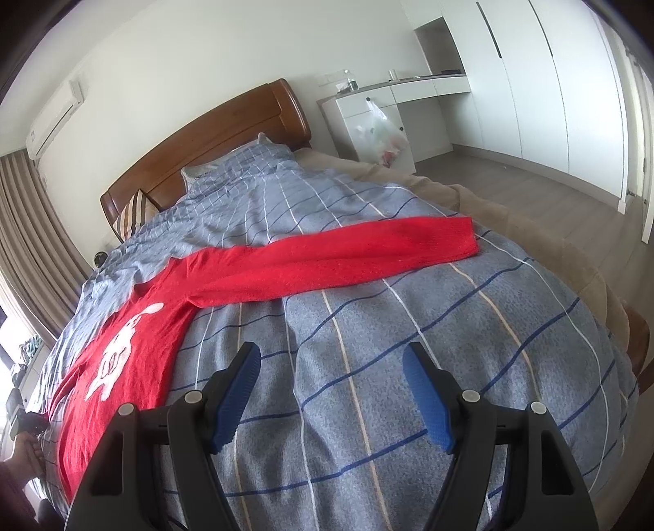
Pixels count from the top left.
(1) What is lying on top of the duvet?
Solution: A red sweater
(2) How far does the wooden headboard at (213, 138) sit from the white desk at (392, 101), in centimeters? A rough figure will do.
Solution: Roughly 126 cm.
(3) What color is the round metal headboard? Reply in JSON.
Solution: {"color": "brown", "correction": "the headboard is wooden, not metal"}
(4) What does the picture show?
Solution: A gripper's two jaws reach over a bed in a bedroom, where a piece of clothing is spread out on the bedding.
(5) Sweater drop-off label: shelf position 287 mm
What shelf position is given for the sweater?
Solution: 287 mm
